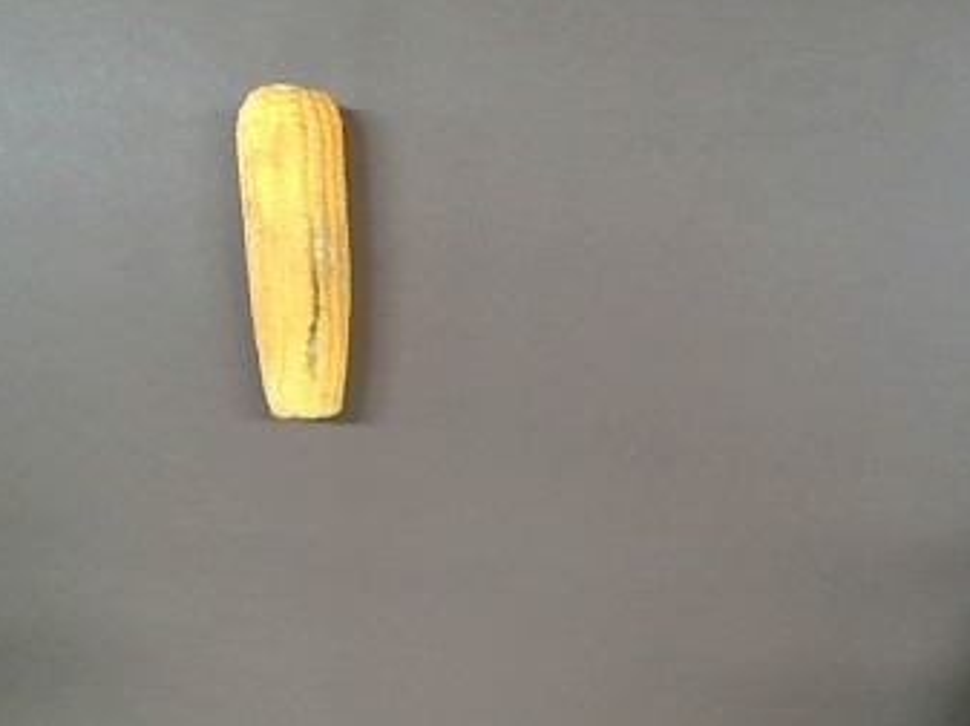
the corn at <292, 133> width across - 5 centimeters.
